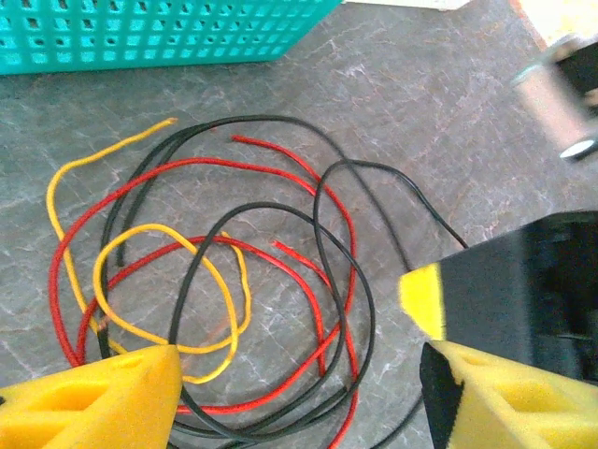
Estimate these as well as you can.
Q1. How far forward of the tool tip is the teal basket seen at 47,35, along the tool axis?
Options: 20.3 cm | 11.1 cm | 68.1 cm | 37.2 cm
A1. 11.1 cm

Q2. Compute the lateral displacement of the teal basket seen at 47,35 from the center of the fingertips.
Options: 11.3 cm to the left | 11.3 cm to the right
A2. 11.3 cm to the left

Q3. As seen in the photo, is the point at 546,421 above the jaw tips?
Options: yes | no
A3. no

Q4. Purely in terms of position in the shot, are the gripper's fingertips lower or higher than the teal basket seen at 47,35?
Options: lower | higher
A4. lower

